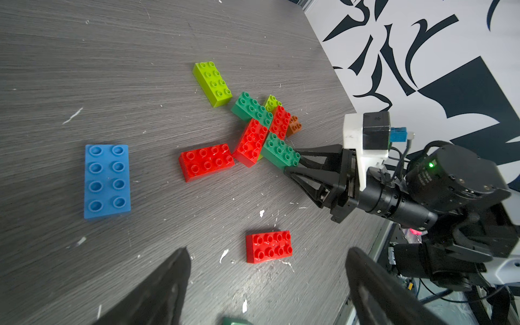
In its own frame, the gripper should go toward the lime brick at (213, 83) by 80 mm to the left and 56 mm up.
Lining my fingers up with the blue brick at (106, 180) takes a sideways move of 146 mm to the left.
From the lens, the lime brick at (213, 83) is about 282 mm away.
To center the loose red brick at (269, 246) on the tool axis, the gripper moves 6 mm to the right and 122 mm down.
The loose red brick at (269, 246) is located 160 mm from the end effector's fingertips.
